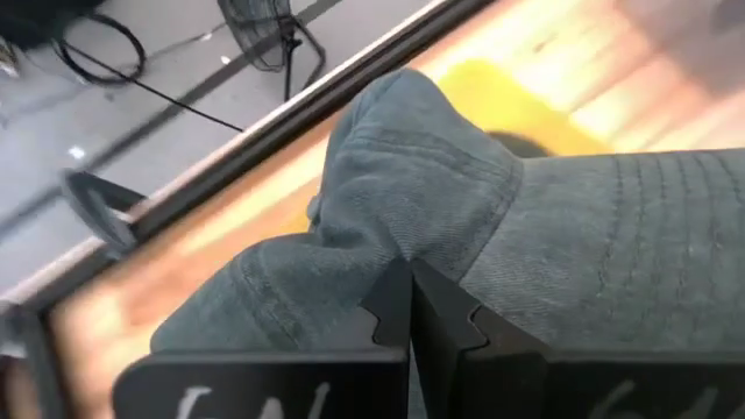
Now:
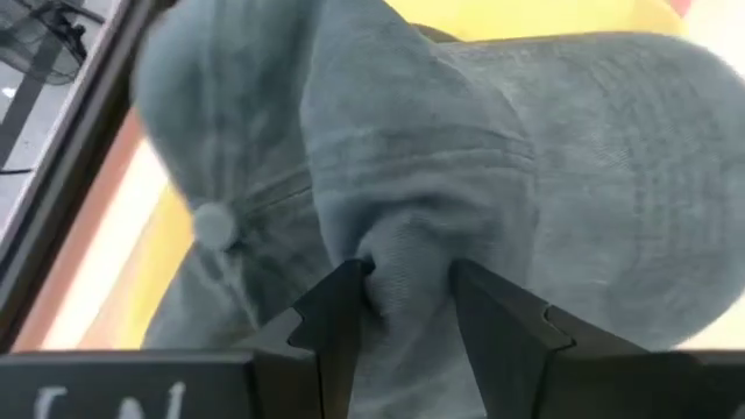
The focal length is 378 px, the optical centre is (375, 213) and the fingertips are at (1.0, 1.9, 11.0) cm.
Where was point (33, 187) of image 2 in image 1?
[246, 142]
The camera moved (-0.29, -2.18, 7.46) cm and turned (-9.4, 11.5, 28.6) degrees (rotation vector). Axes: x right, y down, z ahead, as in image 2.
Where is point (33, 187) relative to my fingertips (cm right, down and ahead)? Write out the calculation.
Match in image 1: (246, 142)
Lens distortion: small
Corrected for the turn = (246, 142) rotated by (9.4, -11.5, -28.6) degrees = (113, 169)
Parallax in x = 113 - 33 = 80 px
Pixels from centre = 113 - 375 = -262 px
Depth = (focal length · move right - pixels from centre · move ahead) / parallax = (378 · (-0.29) - (-262) · 7.46) / 80 = (-109.62 - (-1954.52)) / 80 = 1844.9 / 80 = 23.1 cm
Right of the camera ≈ -21.2 cm
Down from the camera ≈ -1.6 cm
Offset = (right, down, depth) - fingertips = (-21.2, -1.6, 23.1) - (1.0, 1.9, 11.0) = (-22.2, -3.5, 12.1) cm
Between the fingers? no
